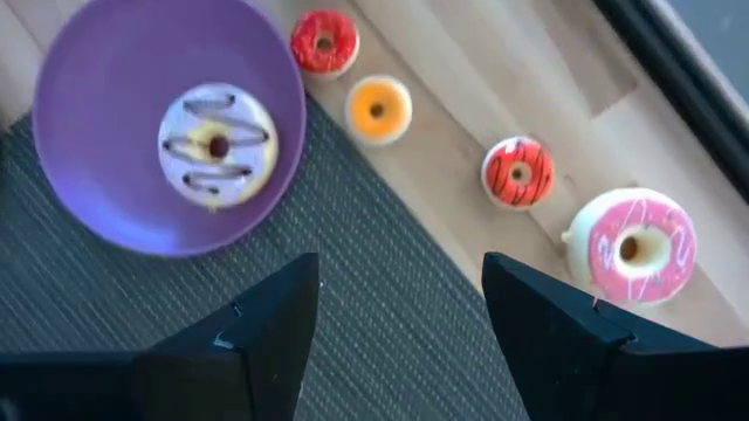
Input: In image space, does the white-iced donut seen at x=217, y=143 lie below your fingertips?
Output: no
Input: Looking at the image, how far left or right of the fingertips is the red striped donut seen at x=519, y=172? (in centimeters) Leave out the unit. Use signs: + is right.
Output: +9.3
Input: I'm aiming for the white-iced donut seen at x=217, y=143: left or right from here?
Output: left
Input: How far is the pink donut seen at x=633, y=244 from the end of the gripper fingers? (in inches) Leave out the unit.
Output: 9.3
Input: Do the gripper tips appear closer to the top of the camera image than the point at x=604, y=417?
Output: yes
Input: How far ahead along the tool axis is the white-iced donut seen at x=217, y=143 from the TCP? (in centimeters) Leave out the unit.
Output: 16.9
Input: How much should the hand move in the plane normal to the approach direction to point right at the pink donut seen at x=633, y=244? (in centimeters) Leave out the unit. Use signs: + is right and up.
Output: +17.5, -6.2
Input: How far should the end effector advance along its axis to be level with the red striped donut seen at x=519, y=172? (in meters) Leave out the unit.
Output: 0.167
